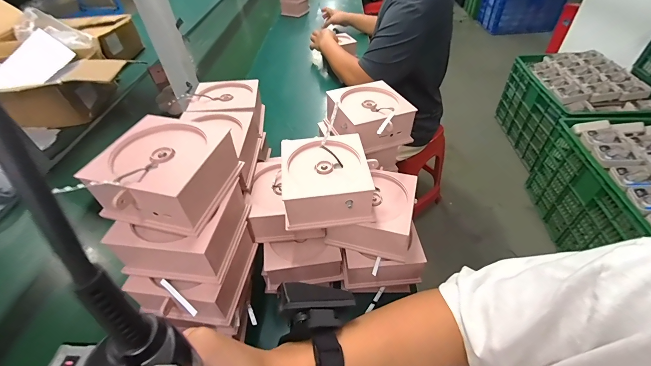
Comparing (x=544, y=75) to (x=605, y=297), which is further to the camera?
(x=544, y=75)

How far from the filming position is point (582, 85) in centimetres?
136.0

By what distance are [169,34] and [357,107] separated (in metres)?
0.345

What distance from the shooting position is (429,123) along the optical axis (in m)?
1.040

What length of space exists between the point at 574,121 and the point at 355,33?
0.935 m

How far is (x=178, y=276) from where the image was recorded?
31.4 centimetres

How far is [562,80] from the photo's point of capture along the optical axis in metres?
1.404

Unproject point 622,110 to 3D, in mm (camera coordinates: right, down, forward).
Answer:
(1260, -309, 1263)

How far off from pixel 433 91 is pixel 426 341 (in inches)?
32.32

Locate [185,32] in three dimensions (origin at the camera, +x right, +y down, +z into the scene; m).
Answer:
(-0.850, -0.914, 1.801)

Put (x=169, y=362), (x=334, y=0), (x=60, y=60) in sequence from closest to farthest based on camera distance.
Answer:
(x=169, y=362), (x=60, y=60), (x=334, y=0)

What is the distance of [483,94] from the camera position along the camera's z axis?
2.072 meters

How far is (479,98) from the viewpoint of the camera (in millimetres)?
2053

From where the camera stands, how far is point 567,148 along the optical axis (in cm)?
119.5

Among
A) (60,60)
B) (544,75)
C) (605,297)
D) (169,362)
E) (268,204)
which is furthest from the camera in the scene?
(544,75)

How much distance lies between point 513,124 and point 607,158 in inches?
25.57

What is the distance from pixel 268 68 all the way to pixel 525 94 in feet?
4.323

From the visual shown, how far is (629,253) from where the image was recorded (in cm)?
18.9

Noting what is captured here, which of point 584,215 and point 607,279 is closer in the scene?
point 607,279

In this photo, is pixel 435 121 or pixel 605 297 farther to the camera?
pixel 435 121

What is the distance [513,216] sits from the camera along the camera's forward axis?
5.071 feet

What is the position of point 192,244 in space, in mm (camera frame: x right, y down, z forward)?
(-126, 58, 281)

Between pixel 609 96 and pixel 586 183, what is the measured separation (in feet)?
1.799
